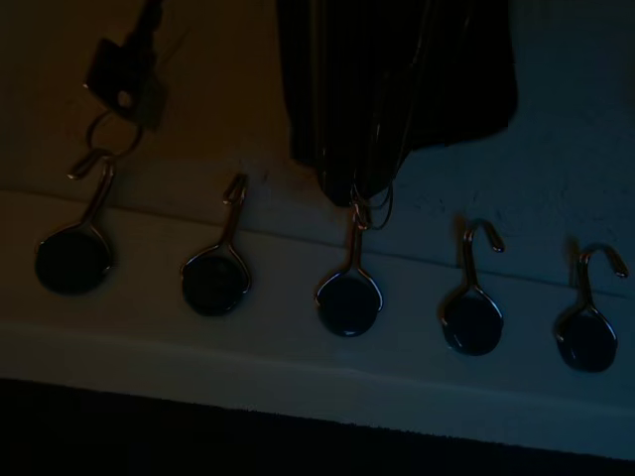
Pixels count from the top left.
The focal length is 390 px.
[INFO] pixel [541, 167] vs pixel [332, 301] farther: Pixel [541, 167]
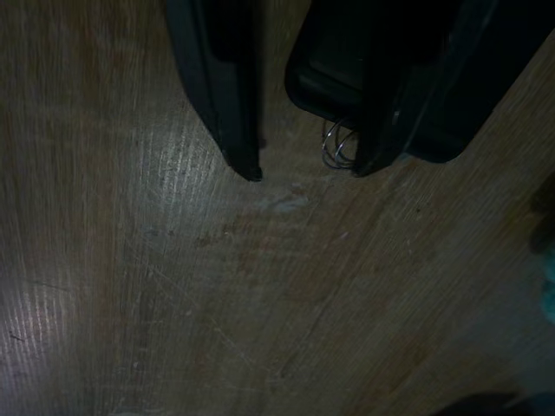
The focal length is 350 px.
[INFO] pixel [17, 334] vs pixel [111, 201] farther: Pixel [17, 334]
